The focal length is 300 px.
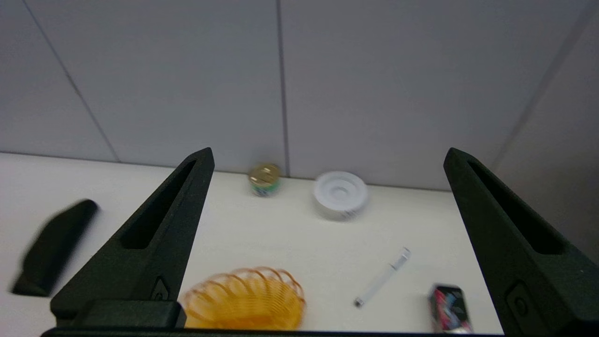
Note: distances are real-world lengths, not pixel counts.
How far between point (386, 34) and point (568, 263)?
16.36 inches

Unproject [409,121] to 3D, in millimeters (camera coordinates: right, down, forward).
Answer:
(190, -85, 524)

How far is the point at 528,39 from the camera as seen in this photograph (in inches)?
16.04

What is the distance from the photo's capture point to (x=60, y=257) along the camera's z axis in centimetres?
51.0

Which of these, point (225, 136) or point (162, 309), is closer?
point (162, 309)

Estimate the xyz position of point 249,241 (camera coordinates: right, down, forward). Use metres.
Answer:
(-0.091, 0.129, 0.547)

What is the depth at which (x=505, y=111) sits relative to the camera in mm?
487

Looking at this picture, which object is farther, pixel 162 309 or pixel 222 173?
pixel 222 173

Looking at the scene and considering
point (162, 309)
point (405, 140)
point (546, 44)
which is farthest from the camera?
point (405, 140)

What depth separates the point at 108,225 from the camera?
575 mm

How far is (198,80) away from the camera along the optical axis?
51.9 cm

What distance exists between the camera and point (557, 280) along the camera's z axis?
0.071 metres

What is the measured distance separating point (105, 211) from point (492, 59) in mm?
731

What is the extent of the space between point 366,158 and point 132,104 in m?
0.466

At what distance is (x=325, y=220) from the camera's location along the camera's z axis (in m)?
0.586

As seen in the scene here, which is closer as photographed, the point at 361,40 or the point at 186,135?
the point at 361,40

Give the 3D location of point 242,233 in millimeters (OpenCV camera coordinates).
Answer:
(-108, 117, 561)

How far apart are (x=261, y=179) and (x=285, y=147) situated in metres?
0.082

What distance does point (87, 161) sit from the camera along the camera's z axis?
2.365 feet

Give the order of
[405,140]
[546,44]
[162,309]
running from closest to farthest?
[162,309] < [546,44] < [405,140]

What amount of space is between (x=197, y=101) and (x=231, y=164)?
6.35 inches

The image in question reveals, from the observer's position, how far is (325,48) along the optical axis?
452mm

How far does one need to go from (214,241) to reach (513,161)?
569 mm
